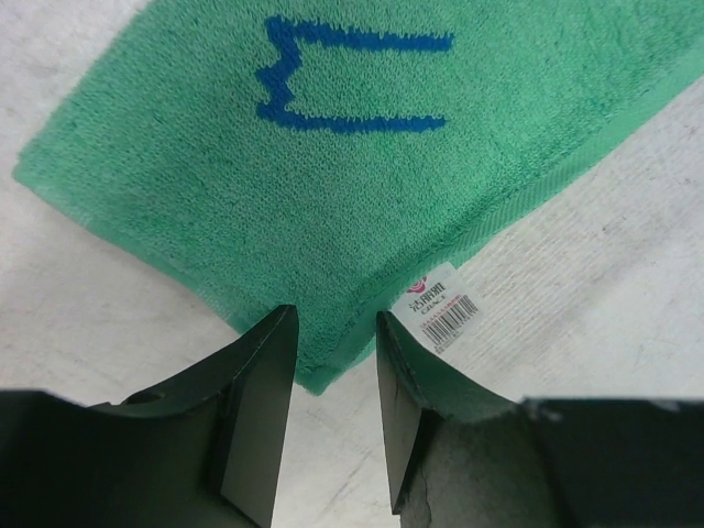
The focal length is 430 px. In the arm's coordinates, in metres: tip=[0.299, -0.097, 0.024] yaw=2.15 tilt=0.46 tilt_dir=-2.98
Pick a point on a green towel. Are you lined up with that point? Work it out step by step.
Green towel: at (301, 153)
Where the gripper would land: (332, 307)
Gap right in the image: about -0.008 m
Gap up in the image: about 0.055 m
Image right, in the arm's axes = (cos(yaw), sin(yaw)) = (cos(2.15), sin(2.15)) = (-0.547, 0.837)
Image up, in the arm's axes = (-sin(yaw), cos(yaw)) = (-0.837, -0.547)
Move = gap right * image right + gap up * image up = -0.008 * (-0.547, 0.837) + 0.055 * (-0.837, -0.547) = (-0.042, -0.037) m
Goal = tip + move = (0.299, -0.097) + (-0.042, -0.037) = (0.257, -0.134) m
Length of the move = sqrt((-0.042)^2 + (-0.037)^2) = 0.056 m
Lined up (within 0.02 m)? 0.056 >= 0.02, so no
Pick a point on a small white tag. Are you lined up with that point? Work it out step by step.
Small white tag: at (436, 310)
Where the gripper would land: (332, 307)
Gap right in the image: about 0.041 m
Gap up in the image: about -0.008 m
Image right, in the arm's axes = (cos(yaw), sin(yaw)) = (cos(2.15), sin(2.15)) = (-0.547, 0.837)
Image up, in the arm's axes = (-sin(yaw), cos(yaw)) = (-0.837, -0.547)
Move = gap right * image right + gap up * image up = 0.041 * (-0.547, 0.837) + (-0.008) * (-0.837, -0.547) = (-0.016, 0.039) m
Goal = tip + move = (0.299, -0.097) + (-0.016, 0.039) = (0.283, -0.058) m
Length of the move = sqrt((-0.016)^2 + 0.039^2) = 0.042 m
Lined up (within 0.02 m)? 0.042 >= 0.02, so no
